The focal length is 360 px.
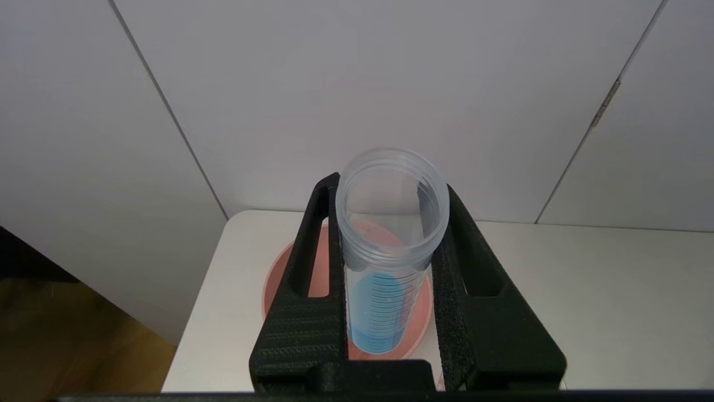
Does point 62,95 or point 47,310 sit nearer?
point 62,95

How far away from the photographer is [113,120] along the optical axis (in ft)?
1.204

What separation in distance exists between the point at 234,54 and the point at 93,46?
0.398ft

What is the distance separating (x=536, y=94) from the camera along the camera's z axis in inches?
11.96

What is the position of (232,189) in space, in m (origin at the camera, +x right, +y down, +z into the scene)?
(-0.150, -0.011, 0.448)

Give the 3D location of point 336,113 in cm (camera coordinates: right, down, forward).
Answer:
(-1.6, -8.0, 34.0)

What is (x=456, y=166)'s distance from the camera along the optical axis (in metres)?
0.380

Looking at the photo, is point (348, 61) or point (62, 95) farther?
point (62, 95)

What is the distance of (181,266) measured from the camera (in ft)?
2.092

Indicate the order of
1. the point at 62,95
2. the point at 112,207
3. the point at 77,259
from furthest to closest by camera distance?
the point at 77,259, the point at 112,207, the point at 62,95

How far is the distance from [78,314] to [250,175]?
1.242m

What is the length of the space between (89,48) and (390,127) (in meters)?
0.271

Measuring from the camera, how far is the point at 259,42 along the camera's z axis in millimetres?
291

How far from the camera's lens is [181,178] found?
1.430 feet

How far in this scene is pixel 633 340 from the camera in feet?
1.147

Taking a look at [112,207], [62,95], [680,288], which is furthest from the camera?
[112,207]

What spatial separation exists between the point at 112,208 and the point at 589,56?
1.897 feet

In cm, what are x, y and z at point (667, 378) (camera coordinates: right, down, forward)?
(28.8, 16.5, 32.8)

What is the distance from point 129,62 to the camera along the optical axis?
312mm

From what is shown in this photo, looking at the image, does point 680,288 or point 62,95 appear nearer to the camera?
point 62,95

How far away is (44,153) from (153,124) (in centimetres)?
16.3

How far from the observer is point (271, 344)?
70 mm

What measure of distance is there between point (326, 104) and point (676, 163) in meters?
0.343
